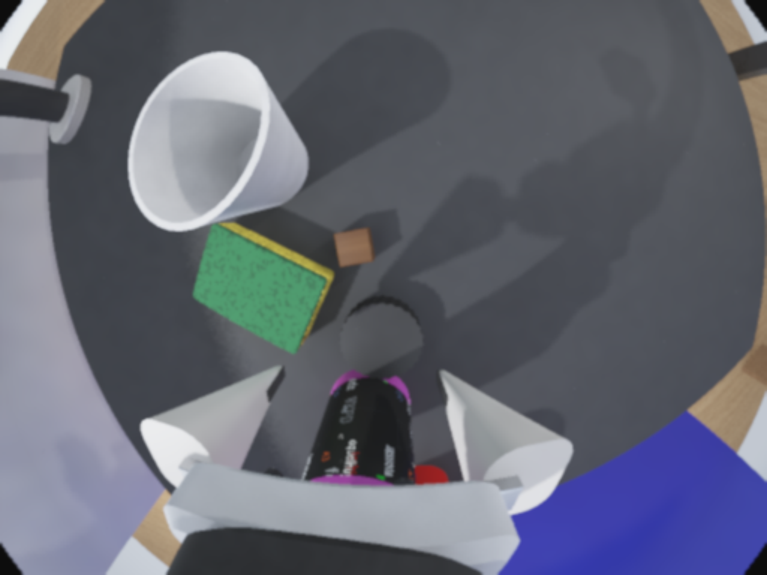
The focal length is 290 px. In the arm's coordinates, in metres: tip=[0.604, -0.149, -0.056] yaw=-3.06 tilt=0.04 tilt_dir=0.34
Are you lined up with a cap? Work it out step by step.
Cap: pixel (381, 337)
Spot straight below the gripper: (365, 345)
Offset right in the image ≈ 0.010 m
Offset up in the image ≈ 0.005 m
Image right, in the arm's axes = (cos(yaw), sin(yaw)) = (cos(-3.06), sin(-3.06)) = (-0.997, -0.082)
Image up, in the arm's axes = (-sin(yaw), cos(yaw)) = (0.082, -0.997)
Move = offset right × image right + offset up × image up = 0.010 × (-0.997, -0.082) + 0.005 × (0.082, -0.997) = (-0.010, -0.006) m
New position = tip + move = (0.604, -0.149) + (-0.010, -0.006) = (0.594, -0.155) m
Length of the move = √((-0.010)² + (-0.006)²) = 0.012 m
Lined up (within 0.02 m)? 0.012 < 0.02, so yes
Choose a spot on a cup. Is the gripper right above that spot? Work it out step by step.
Cup: pixel (213, 145)
Spot straight below the gripper: (365, 345)
Offset right in the image ≈ -0.095 m
Offset up in the image ≈ 0.129 m
Image right, in the arm's axes = (cos(yaw), sin(yaw)) = (cos(-3.06), sin(-3.06)) = (-0.997, -0.082)
Image up, in the arm's axes = (-sin(yaw), cos(yaw)) = (0.082, -0.997)
Move = offset right × image right + offset up × image up = -0.095 × (-0.997, -0.082) + 0.129 × (0.082, -0.997) = (0.105, -0.121) m
New position = tip + move = (0.604, -0.149) + (0.105, -0.121) = (0.709, -0.270) m
Length of the move = √(0.105² + (-0.121)²) = 0.160 m
Lined up (within 0.02 m)? 0.160 ≥ 0.02, so no
